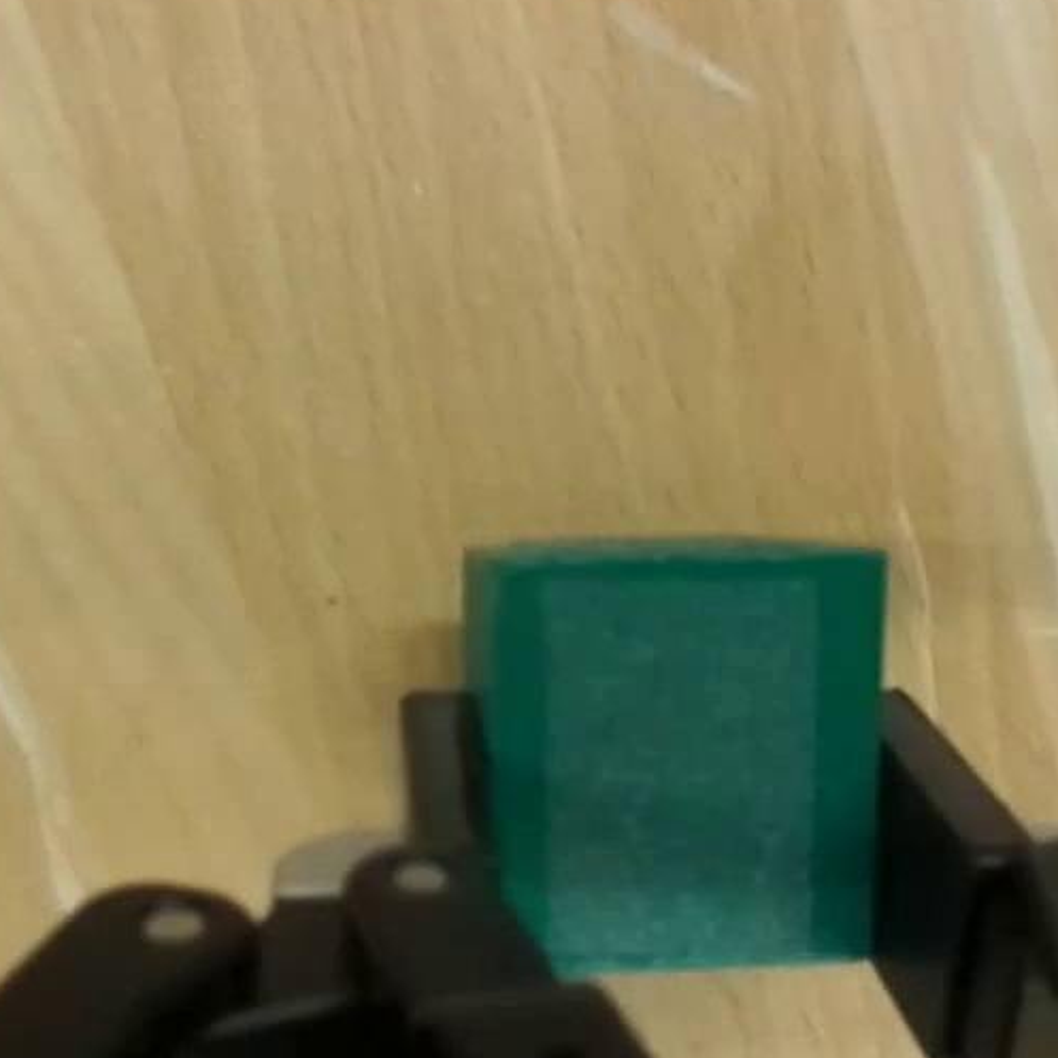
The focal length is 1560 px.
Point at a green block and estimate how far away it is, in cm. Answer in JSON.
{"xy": [675, 656], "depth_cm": 14.8}
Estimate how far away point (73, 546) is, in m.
0.181
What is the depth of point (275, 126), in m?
0.175
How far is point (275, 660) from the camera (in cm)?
18.5
